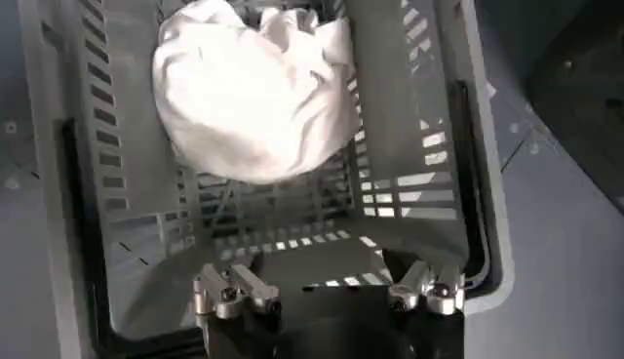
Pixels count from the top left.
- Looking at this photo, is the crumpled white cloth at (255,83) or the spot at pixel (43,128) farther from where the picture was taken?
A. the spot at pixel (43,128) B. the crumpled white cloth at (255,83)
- B
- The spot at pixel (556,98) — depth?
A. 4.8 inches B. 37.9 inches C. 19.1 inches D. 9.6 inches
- C
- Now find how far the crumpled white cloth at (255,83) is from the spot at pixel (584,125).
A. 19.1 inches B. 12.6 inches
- A
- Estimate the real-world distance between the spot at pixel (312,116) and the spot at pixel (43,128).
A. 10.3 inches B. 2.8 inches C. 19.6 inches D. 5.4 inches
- A
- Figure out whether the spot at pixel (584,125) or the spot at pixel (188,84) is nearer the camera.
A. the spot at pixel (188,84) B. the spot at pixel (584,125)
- A
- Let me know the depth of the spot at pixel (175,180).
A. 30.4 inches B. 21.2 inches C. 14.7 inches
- C
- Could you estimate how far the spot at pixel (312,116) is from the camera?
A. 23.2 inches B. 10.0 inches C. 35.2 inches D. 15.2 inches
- D
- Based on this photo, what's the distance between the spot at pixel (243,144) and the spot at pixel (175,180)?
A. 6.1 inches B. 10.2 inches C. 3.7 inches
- C
